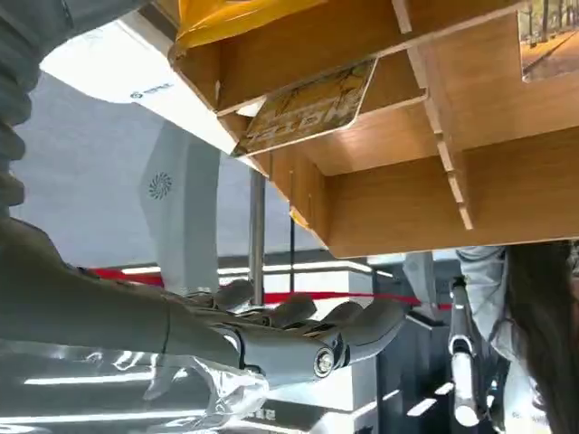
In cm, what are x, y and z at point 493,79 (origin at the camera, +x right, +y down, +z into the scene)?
(10.2, -6.9, 19.5)

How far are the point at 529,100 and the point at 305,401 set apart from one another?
557.6cm

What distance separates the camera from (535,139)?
222 mm

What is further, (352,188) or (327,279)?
(327,279)

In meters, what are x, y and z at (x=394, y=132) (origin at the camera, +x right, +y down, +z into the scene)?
(0.063, -0.050, 0.234)

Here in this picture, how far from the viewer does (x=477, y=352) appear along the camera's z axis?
5.652 ft

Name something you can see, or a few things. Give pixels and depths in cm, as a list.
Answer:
- box (489,181): 22.8 cm
- card (311,108): 14.5 cm

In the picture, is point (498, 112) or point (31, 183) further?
point (31, 183)

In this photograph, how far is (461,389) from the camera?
1.696 m

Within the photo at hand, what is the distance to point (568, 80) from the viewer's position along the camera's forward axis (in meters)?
0.191

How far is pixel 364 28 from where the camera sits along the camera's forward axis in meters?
0.154

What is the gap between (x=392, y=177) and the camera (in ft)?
0.846

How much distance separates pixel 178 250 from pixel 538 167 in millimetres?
1123

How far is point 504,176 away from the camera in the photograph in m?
0.225

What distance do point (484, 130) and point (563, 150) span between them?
41 mm

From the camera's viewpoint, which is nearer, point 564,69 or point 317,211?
point 564,69

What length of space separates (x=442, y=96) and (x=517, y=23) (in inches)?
1.61

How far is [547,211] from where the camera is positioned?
21.0 centimetres
